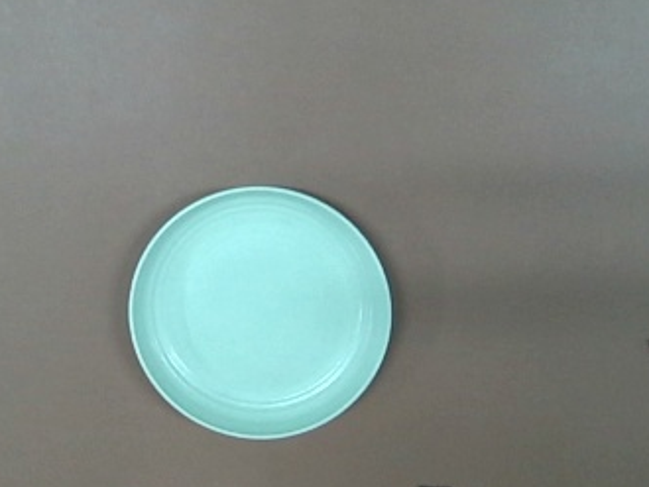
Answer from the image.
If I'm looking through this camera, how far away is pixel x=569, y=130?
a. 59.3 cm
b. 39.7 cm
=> a. 59.3 cm
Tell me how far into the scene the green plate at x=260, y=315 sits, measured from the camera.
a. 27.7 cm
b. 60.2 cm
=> b. 60.2 cm
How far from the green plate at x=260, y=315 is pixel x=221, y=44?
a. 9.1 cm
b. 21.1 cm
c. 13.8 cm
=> b. 21.1 cm
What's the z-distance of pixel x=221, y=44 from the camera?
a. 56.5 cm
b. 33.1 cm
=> a. 56.5 cm
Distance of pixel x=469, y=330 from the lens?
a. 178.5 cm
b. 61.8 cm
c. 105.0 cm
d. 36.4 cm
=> b. 61.8 cm
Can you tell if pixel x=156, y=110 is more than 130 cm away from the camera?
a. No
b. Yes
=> a. No
